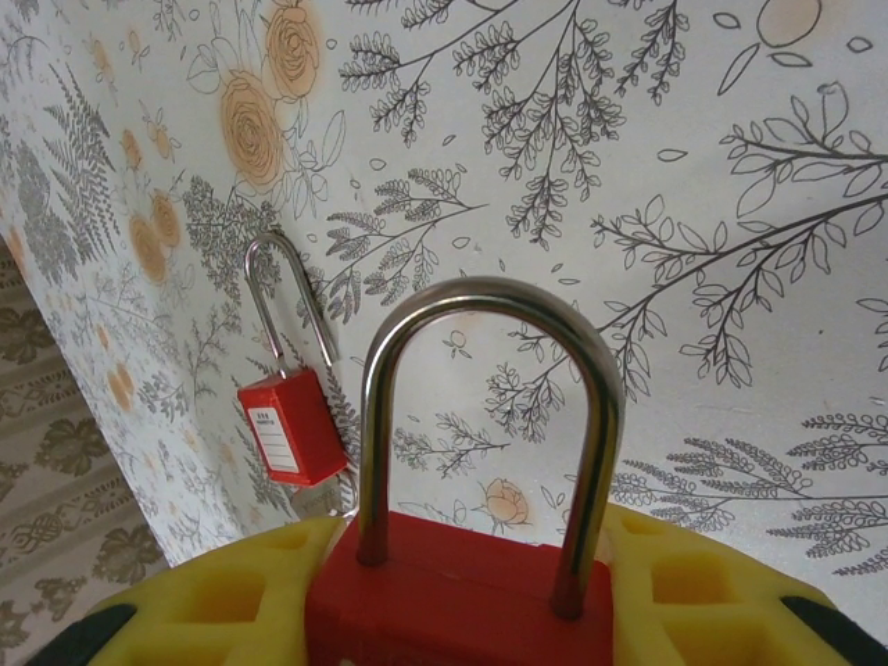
Question: Work out how much the end effector should move sideways and vertically to point at the padlock shackle @ [516, 299]. Round it.
Answer: Right 1 cm, up 5 cm.

